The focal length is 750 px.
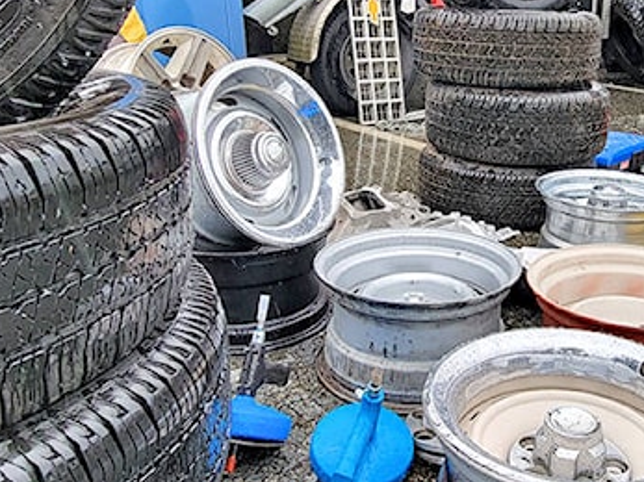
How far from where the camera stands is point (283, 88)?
2404mm

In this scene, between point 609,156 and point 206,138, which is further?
point 609,156

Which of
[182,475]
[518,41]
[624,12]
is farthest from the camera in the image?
[624,12]

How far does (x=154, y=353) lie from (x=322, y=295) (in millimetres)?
1372

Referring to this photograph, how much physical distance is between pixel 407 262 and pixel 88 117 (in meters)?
1.40

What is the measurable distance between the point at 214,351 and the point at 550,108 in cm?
213

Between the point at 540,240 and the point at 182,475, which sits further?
the point at 540,240

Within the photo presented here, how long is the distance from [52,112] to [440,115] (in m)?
2.27

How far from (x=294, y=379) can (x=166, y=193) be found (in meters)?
1.20

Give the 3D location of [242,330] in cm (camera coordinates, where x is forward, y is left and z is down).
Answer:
(225, 21, 25)

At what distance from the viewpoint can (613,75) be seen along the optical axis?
711cm

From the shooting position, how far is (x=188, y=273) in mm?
1319

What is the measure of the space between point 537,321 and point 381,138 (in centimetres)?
260

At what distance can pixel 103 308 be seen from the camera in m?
1.01

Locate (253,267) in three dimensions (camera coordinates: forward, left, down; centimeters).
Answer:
(222, 18, 7)

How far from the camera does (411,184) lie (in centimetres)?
375

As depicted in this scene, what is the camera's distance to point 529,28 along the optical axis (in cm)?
289

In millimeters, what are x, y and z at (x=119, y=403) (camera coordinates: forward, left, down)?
(1030, 247, 203)

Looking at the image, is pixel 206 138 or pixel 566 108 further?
pixel 566 108

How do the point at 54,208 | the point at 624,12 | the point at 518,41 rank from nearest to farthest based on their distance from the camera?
the point at 54,208 → the point at 518,41 → the point at 624,12

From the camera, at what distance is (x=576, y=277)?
2.17 meters

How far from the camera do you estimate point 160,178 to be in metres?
1.07

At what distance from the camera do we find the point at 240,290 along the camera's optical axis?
2.24m
